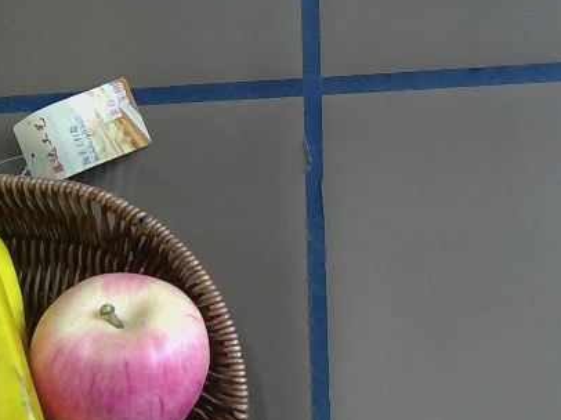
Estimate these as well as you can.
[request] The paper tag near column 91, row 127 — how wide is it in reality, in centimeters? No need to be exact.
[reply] 4cm
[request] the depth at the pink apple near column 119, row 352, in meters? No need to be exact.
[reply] 0.28m
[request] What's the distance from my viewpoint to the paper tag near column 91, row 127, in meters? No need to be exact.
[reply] 0.36m
